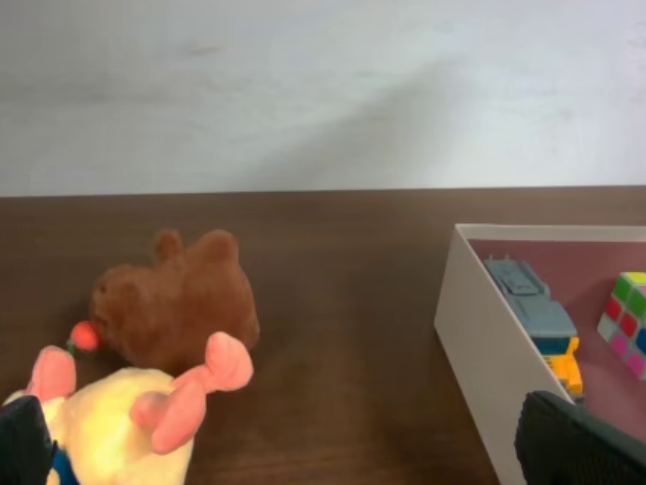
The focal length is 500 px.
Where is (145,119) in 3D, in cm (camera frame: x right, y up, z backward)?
(-20.7, 14.3, -55.9)

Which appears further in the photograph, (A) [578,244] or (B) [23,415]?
(A) [578,244]

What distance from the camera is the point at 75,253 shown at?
470mm

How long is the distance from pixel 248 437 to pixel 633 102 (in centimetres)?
63.5

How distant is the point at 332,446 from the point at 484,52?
1.594 feet

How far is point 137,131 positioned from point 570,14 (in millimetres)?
518

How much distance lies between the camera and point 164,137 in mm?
572

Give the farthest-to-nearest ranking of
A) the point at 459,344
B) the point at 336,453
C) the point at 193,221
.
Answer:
1. the point at 193,221
2. the point at 459,344
3. the point at 336,453

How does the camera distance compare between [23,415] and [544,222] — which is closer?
[23,415]

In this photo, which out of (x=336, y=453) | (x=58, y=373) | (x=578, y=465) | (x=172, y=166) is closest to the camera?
(x=578, y=465)

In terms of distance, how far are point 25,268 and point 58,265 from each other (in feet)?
0.100

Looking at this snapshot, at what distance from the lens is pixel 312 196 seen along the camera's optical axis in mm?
617

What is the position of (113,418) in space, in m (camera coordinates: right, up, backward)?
(-0.101, -0.084, -0.228)

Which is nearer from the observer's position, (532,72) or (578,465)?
(578,465)

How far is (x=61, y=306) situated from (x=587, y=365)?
415mm

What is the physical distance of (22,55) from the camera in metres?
0.504

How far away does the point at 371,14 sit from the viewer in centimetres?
54.8

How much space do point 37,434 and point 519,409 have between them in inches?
9.37

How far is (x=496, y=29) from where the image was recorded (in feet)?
1.897

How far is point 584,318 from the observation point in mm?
409

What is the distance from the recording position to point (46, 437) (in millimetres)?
92

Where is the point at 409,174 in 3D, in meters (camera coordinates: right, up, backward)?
(0.110, 0.088, -0.648)

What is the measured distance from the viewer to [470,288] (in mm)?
328
